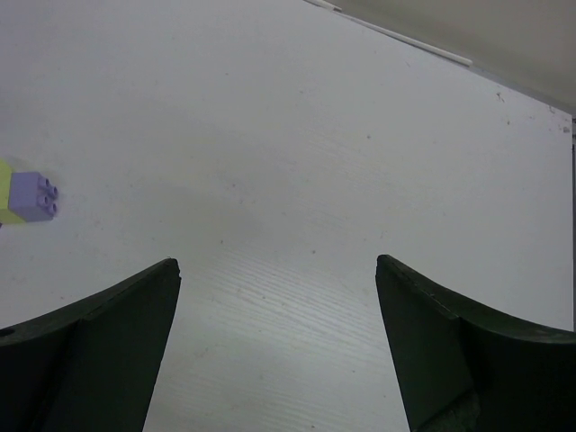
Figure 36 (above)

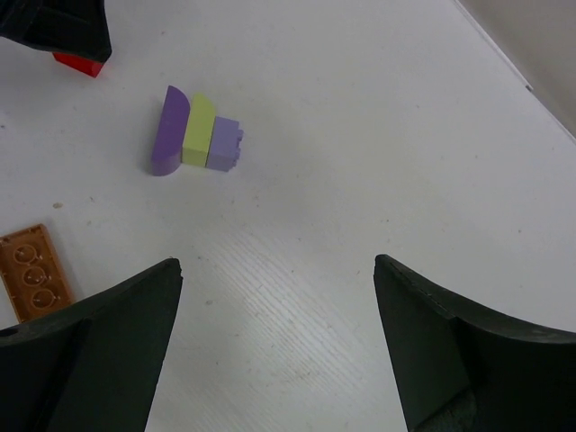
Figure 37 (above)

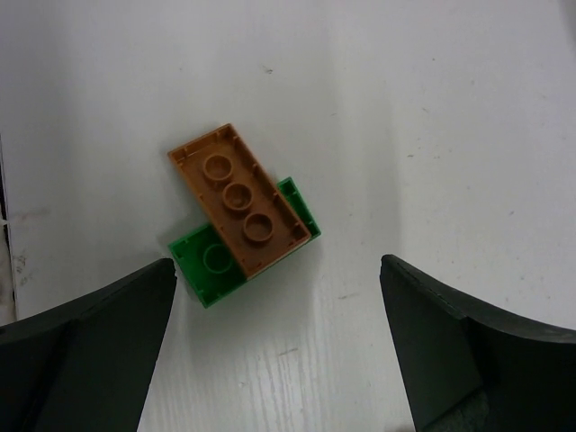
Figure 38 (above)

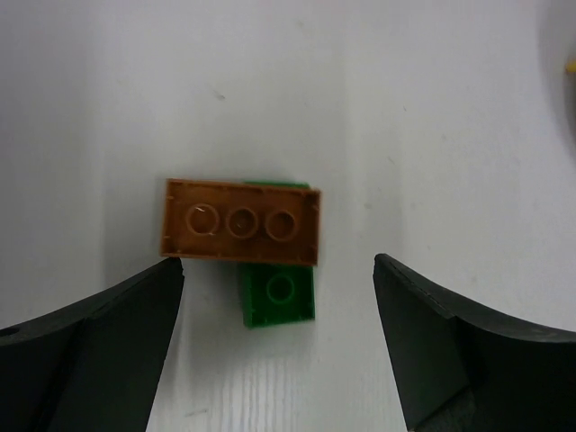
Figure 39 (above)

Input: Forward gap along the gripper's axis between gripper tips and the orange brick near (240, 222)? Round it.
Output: 1 cm.
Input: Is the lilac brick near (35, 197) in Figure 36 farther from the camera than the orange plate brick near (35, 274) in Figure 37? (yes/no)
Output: Yes.
